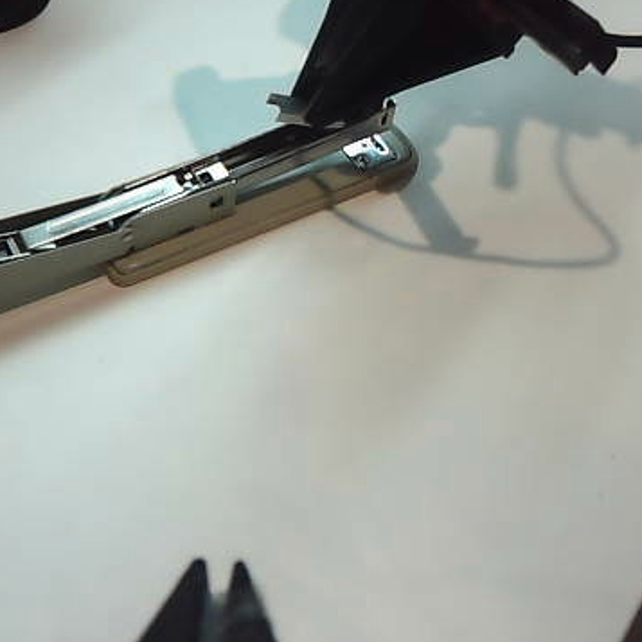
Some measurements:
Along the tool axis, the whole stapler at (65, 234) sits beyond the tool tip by 21.2 centimeters.
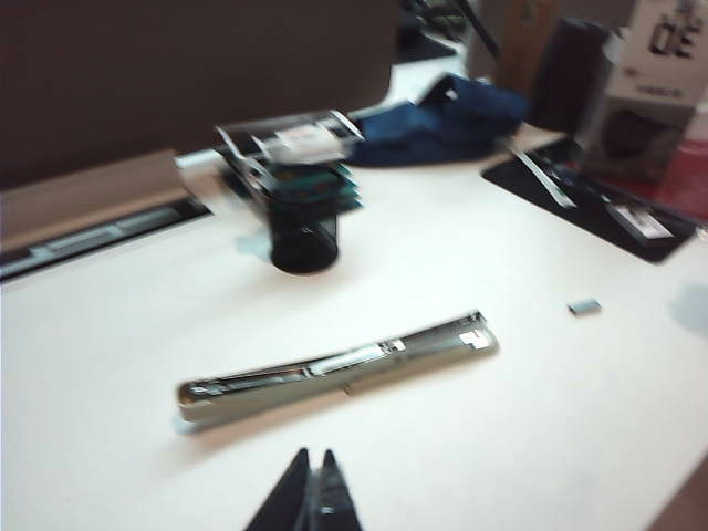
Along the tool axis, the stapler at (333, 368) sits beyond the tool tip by 26.7 centimeters.
